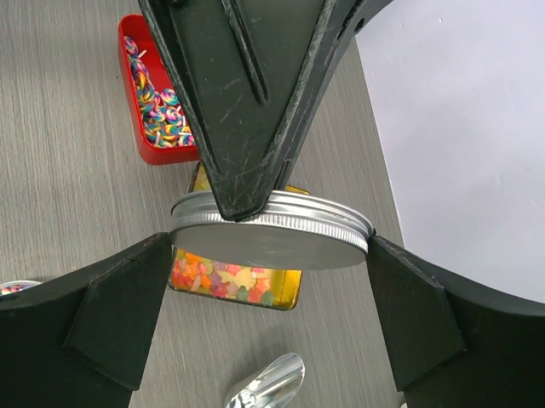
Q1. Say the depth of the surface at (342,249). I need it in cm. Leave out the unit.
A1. 12.5

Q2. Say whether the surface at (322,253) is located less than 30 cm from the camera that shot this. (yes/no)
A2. yes

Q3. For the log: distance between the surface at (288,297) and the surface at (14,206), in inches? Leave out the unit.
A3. 13.8

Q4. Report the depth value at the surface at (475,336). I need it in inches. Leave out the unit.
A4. 2.7

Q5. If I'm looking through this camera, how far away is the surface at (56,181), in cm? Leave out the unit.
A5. 39.6

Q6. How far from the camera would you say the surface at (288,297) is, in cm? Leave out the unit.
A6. 46.4

